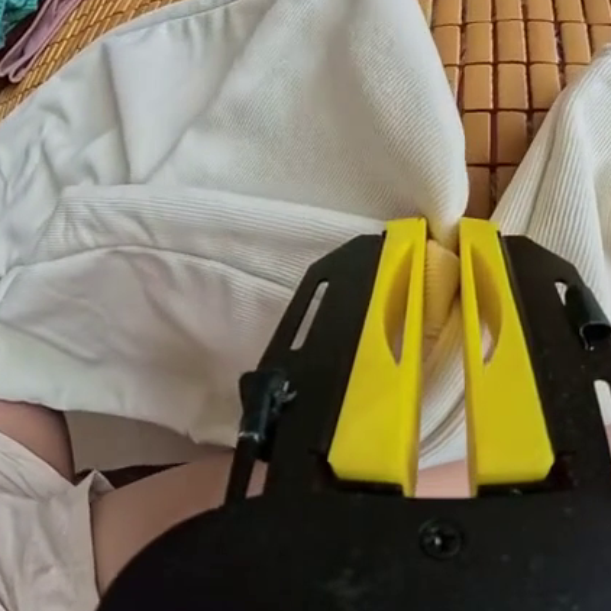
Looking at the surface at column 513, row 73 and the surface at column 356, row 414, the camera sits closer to the surface at column 356, row 414.
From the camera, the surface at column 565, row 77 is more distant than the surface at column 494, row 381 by 13.3cm.
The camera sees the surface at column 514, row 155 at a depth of 21.5cm.
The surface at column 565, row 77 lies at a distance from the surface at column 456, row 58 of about 8.0cm.
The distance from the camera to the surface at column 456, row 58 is 23.7cm.
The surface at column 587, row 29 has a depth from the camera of 19.5cm.
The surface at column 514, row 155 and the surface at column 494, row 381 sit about 20.3cm from each other.
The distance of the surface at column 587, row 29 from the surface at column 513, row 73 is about 7.5cm.
